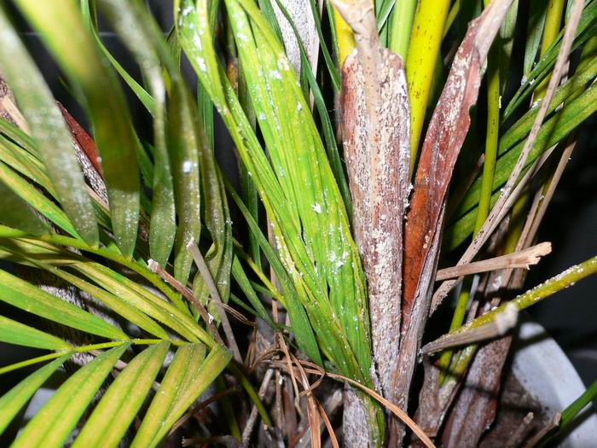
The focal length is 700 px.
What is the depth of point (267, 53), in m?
0.345
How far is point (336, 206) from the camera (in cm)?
38.4
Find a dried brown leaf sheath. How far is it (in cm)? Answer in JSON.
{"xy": [438, 162], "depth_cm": 38.6}
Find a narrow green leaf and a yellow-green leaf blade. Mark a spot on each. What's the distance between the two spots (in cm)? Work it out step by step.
Narrow green leaf: at (213, 211), depth: about 38.7 cm
Yellow-green leaf blade: at (122, 400), depth: about 35.3 cm
Offset across the image: about 10.4 cm
Depth offset = 38.7 - 35.3 = 3.4 cm
Straight-line distance = sqrt(offset across the image^2 + depth offset^2) = sqrt(10.4^2 + 3.4^2) = 10.9 cm
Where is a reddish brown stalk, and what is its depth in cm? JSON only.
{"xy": [498, 262], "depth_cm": 39.3}
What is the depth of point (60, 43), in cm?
24.7
